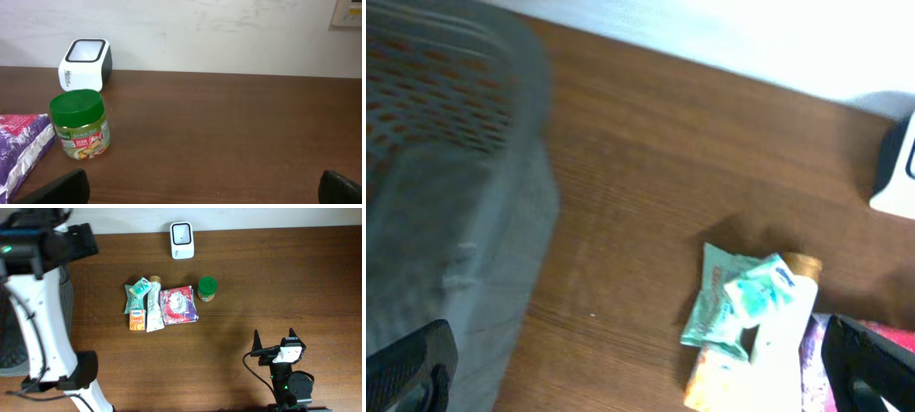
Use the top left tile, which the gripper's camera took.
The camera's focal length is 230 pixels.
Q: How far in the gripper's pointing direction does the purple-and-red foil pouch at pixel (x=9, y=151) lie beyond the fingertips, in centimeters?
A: 14.8 cm
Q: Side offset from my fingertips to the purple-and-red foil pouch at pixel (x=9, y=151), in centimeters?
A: left by 23.2 cm
